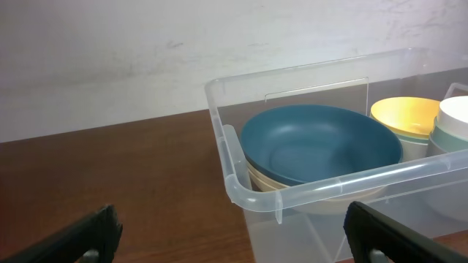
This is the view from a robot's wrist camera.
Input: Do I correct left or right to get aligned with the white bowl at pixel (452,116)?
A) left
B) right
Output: B
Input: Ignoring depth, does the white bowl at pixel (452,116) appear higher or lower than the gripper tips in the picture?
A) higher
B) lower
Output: A
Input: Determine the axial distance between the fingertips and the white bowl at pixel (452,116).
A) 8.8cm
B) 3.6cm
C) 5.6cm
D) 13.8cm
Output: D
